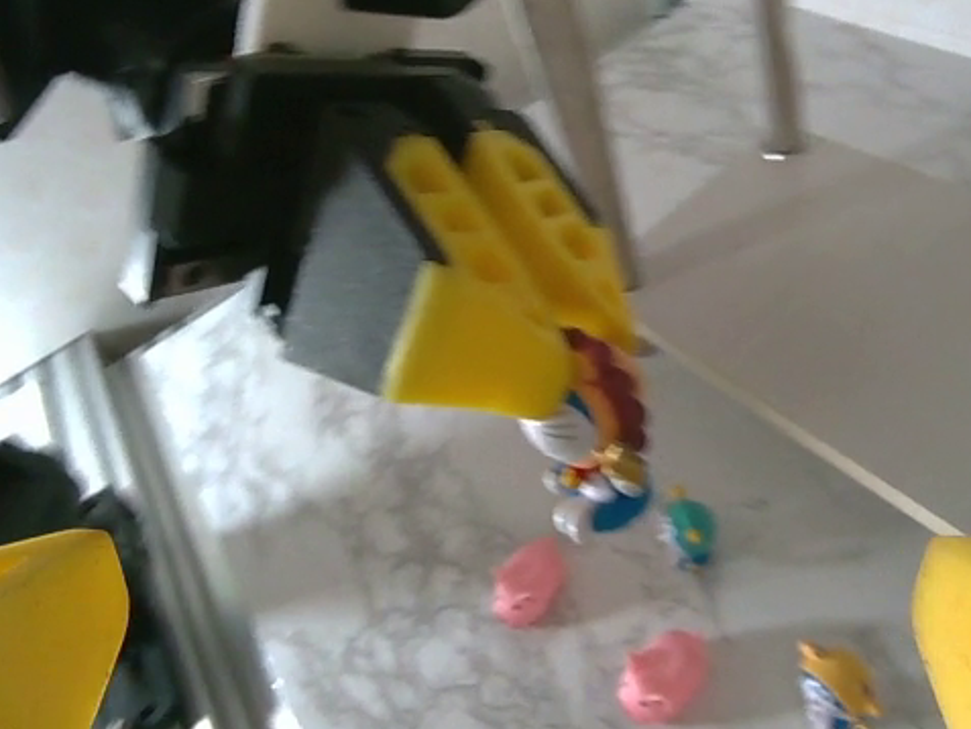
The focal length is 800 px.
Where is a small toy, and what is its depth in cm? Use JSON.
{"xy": [664, 677], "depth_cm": 37.8}
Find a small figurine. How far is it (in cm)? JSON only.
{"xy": [835, 683], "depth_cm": 34.3}
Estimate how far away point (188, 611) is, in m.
0.51
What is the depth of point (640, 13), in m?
0.95
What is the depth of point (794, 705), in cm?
37.6
